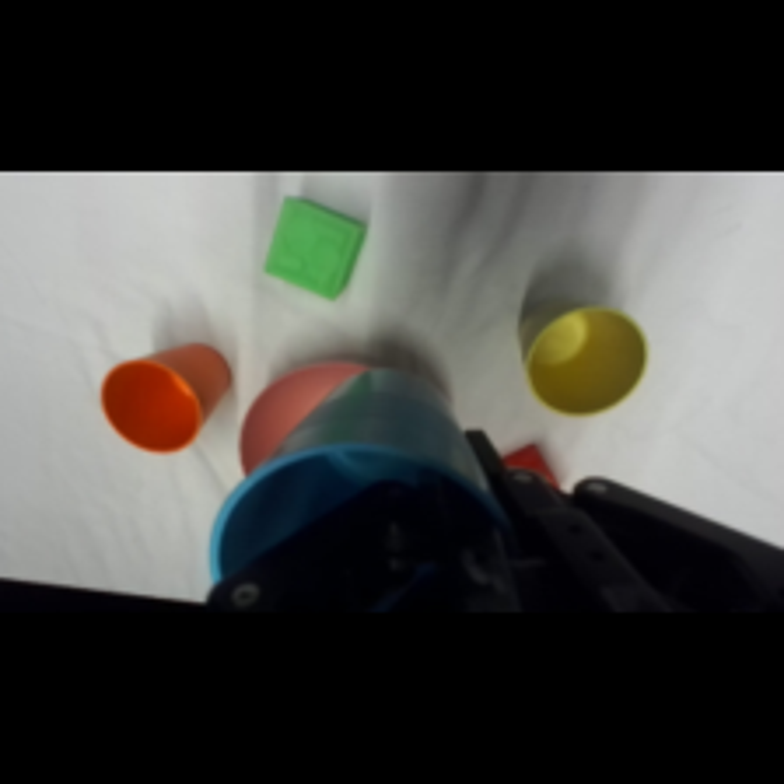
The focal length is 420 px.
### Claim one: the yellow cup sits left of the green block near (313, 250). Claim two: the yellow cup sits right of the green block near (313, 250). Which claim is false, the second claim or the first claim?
The first claim.

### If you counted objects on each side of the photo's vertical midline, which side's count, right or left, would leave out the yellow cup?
Left.

